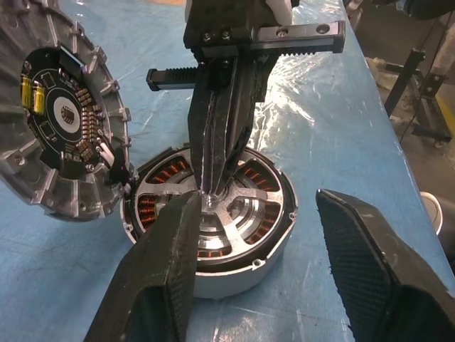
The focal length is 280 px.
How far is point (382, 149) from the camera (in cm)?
24.9
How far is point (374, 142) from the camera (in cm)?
25.6
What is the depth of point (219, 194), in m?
0.14
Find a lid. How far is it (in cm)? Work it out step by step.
Pixel: (64, 114)
Edges: (66, 16), (66, 219)
Span in the image = 219 − 16 = 203 px
Actual span ≈ 8.6 cm
Depth = focal length × actual span ÷ span in the image = 280 × 8.6 ÷ 203 = 11.9 cm
